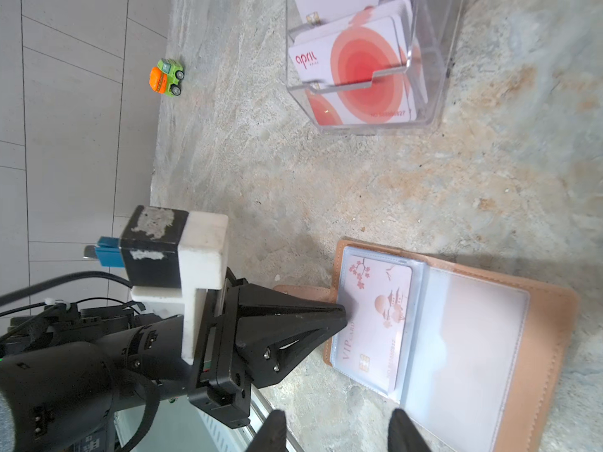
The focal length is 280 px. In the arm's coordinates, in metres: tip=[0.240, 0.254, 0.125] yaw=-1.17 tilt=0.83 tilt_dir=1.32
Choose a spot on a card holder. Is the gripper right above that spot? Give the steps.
Card holder: at (504, 362)
Where the gripper would land: (447, 349)
Error right in the picture: about 0.031 m
Error up in the picture: about -0.001 m
Picture right, in the arm's axes = (cos(yaw), sin(yaw)) = (cos(-1.17), sin(-1.17)) = (0.390, -0.921)
Picture up, in the arm's axes = (-sin(yaw), cos(yaw)) = (0.921, 0.390)
Move = error right * picture right + error up * picture up = 0.031 * (0.390, -0.921) + (-0.001) * (0.921, 0.390) = (0.011, -0.029) m
New position = tip + move = (0.240, 0.254) + (0.011, -0.029) = (0.251, 0.225) m
Length of the move = sqrt(0.011^2 + (-0.029)^2) = 0.031 m
Lined up (within 0.02 m)? 0.031 >= 0.02, so no
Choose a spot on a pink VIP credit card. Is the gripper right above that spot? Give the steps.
Pink VIP credit card: at (375, 283)
Where the gripper would land: (447, 349)
Error right in the picture: about -0.052 m
Error up in the picture: about 0.037 m
Picture right, in the arm's axes = (cos(yaw), sin(yaw)) = (cos(-1.17), sin(-1.17)) = (0.390, -0.921)
Picture up, in the arm's axes = (-sin(yaw), cos(yaw)) = (0.921, 0.390)
Move = error right * picture right + error up * picture up = -0.052 * (0.390, -0.921) + 0.037 * (0.921, 0.390) = (0.014, 0.062) m
New position = tip + move = (0.240, 0.254) + (0.014, 0.062) = (0.254, 0.316) m
Length of the move = sqrt(0.014^2 + 0.062^2) = 0.064 m
Lined up (within 0.02 m)? 0.064 >= 0.02, so no
